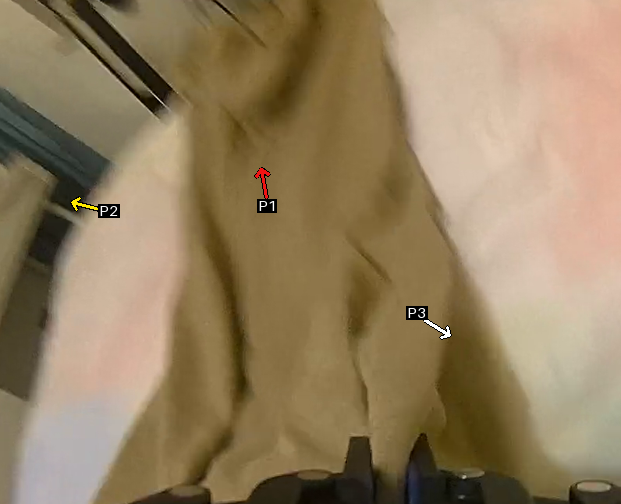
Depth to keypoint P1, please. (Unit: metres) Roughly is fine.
0.4

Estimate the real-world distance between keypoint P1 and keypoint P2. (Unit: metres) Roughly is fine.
1.9

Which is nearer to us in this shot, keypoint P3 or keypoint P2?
keypoint P3

